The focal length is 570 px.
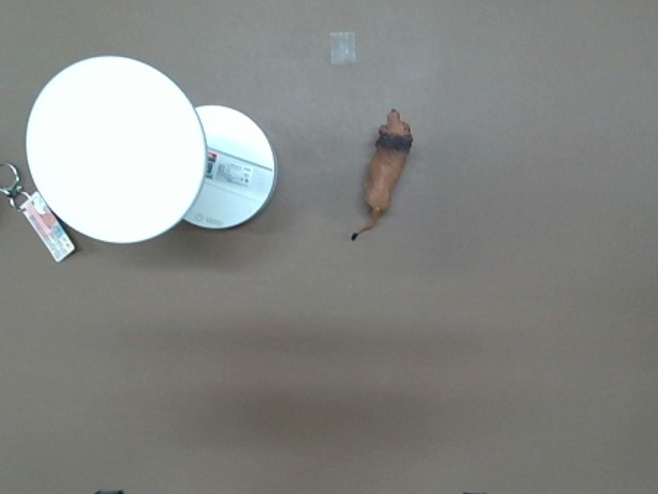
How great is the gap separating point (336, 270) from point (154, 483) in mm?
320

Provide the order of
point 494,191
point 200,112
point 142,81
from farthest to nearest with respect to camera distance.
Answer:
point 494,191
point 200,112
point 142,81

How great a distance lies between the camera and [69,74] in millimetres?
363

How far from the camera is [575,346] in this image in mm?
611

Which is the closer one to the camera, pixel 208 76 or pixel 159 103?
pixel 159 103

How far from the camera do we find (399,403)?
2.024ft

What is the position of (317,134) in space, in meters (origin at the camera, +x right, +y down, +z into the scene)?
(-0.012, -0.114, 0.589)

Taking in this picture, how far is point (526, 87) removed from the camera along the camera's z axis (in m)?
0.583

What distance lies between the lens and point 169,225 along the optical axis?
375 millimetres

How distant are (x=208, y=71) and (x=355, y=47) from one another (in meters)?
0.148

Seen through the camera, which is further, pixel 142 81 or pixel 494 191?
pixel 494 191

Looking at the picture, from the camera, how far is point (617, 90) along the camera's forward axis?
583mm

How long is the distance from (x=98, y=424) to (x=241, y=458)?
0.163m

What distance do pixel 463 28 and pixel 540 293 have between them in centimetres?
28.3

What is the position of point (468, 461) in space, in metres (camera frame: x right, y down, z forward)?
(0.158, 0.242, 0.624)

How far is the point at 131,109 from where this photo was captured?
1.200 ft

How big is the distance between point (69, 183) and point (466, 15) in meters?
0.412

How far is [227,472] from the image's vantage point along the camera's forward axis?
62.6 cm

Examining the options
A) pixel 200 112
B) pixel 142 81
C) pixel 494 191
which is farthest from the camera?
pixel 494 191

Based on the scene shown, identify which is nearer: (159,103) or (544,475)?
(159,103)

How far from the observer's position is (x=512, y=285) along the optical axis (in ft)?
1.981

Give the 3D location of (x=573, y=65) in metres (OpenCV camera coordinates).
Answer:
(0.245, -0.181, 0.581)
